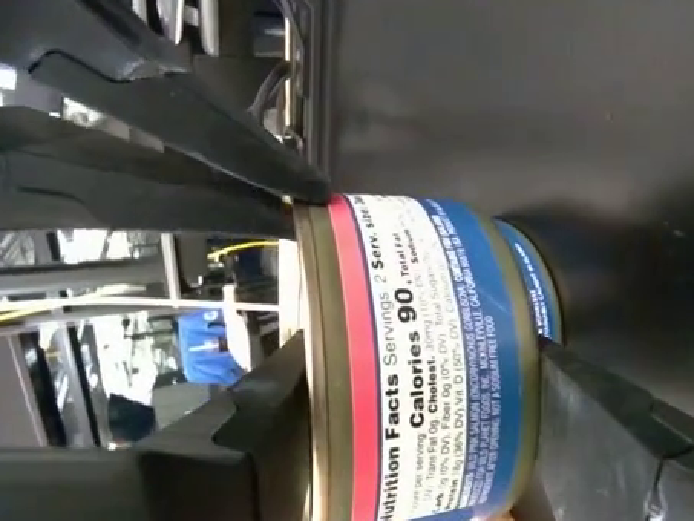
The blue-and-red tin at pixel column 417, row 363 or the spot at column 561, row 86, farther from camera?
The spot at column 561, row 86 is the farther one.

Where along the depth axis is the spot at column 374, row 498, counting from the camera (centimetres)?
About 8 centimetres.

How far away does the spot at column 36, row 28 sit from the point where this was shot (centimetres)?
That's 8 centimetres.

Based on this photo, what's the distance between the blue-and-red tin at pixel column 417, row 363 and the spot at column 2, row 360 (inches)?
I'd say 138 inches.

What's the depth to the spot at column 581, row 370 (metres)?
Maybe 0.08 metres.

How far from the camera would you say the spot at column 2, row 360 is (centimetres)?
I'd estimate 293 centimetres.

